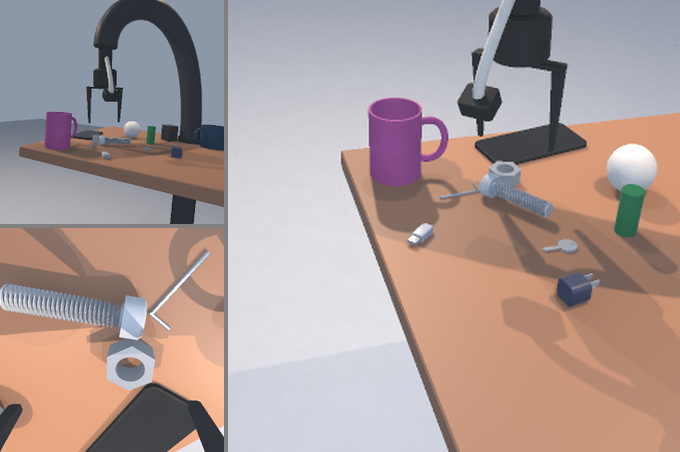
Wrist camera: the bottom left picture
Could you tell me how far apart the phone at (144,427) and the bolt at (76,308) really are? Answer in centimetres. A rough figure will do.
About 15 cm.
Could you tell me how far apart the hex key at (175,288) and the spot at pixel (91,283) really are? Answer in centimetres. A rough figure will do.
About 6 cm.
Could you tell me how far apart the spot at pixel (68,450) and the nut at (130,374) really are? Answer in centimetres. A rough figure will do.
About 15 cm.
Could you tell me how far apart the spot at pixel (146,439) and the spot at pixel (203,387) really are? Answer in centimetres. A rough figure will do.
About 9 cm.
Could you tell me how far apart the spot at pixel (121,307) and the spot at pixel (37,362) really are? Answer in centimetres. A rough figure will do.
About 10 cm.
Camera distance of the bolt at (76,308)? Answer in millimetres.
I'd say 128 mm.
